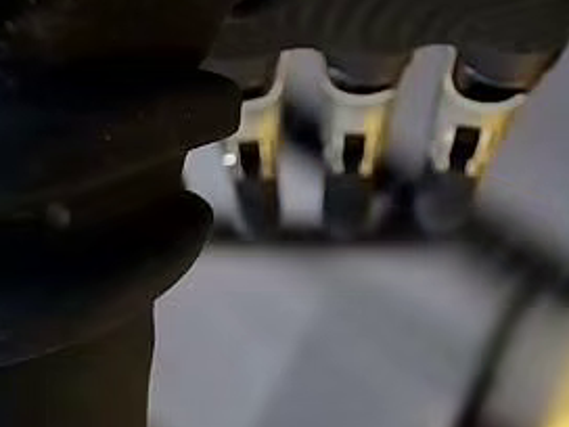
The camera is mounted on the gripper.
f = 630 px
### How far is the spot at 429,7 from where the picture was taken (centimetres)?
8.9 cm

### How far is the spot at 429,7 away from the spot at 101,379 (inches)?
2.5 in

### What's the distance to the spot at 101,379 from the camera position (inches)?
2.8 in

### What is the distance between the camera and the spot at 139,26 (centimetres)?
6.0 cm

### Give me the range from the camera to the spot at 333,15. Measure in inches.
3.5 in

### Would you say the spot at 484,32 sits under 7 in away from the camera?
yep

